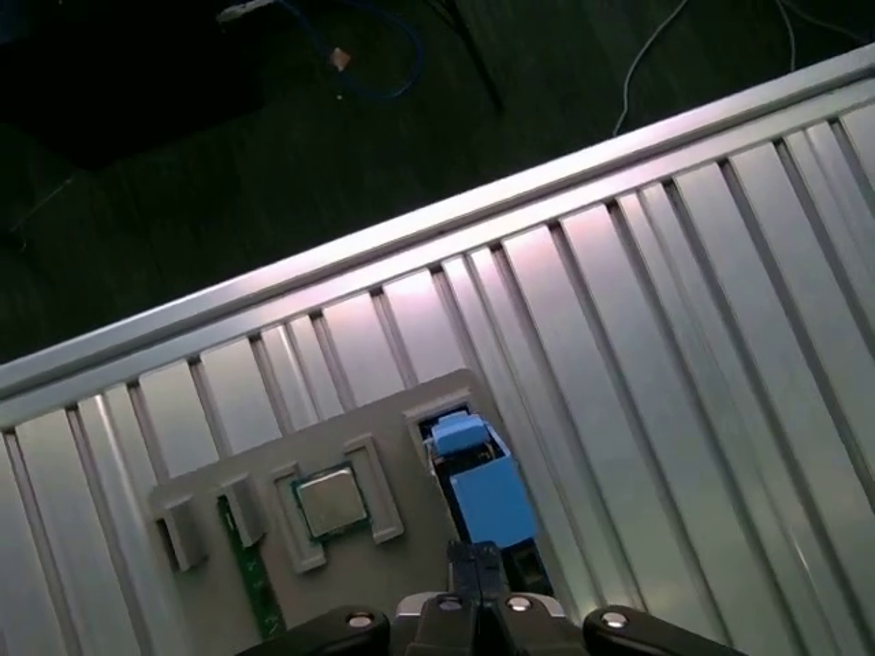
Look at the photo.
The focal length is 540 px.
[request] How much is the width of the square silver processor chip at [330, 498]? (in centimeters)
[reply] 3.3 centimeters.
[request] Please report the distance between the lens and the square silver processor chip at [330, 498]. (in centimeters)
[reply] 30.1 centimeters.
